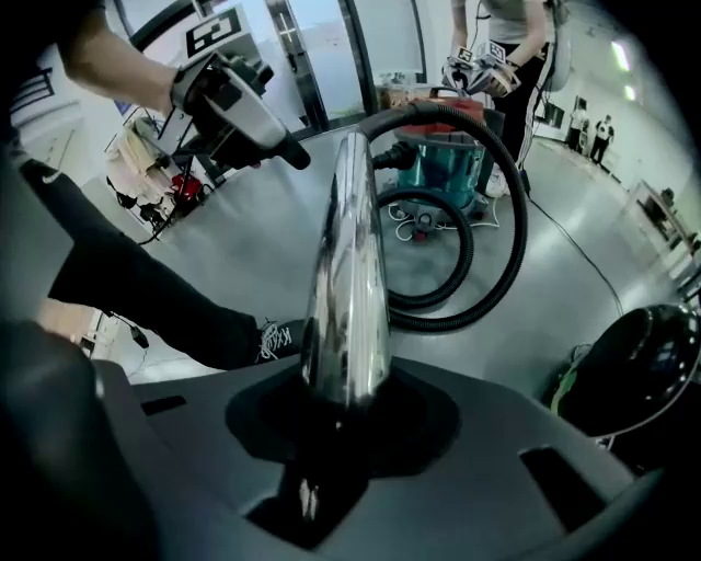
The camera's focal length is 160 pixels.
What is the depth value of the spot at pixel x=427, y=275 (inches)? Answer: 20.5 inches
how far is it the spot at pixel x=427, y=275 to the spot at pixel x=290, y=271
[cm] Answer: 51.9 centimeters
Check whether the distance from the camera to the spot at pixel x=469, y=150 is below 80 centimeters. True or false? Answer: True
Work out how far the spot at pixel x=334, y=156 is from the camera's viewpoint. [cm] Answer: 129.0 centimeters
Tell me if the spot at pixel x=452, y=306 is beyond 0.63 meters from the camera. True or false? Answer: False
